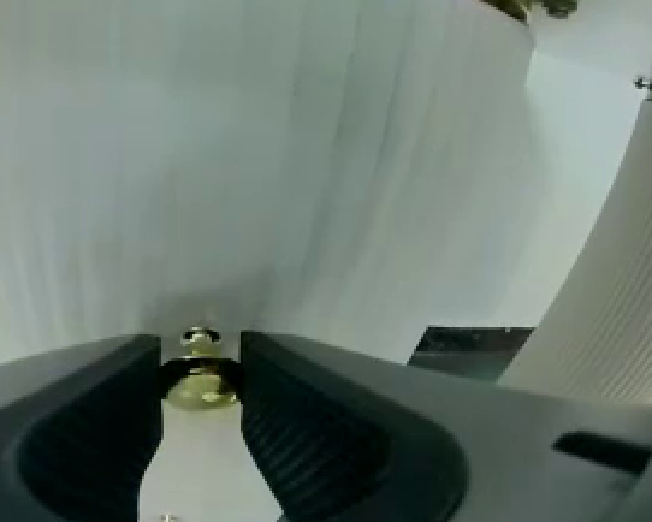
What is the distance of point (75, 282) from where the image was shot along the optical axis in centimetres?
9.8

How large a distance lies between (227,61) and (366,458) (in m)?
0.091

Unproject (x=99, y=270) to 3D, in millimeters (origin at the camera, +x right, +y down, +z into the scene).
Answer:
(-67, 6, 97)

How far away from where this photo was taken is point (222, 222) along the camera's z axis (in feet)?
0.330

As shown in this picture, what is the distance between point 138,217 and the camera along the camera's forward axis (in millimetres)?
92

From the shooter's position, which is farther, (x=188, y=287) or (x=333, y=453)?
(x=188, y=287)

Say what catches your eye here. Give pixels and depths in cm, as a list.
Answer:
- small gold drawer knob (198,386): 10.9 cm

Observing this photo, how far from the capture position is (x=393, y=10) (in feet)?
0.282

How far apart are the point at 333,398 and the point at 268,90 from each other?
0.241 ft

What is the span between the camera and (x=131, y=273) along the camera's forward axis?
3.93 inches

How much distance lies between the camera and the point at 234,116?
87 mm

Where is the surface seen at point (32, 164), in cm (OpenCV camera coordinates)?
(-8.1, -2.3, 7.7)

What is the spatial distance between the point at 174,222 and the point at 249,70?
4.7 centimetres

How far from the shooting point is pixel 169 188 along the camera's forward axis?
9.0 centimetres

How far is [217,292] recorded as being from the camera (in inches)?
4.39

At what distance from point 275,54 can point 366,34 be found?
0.026m
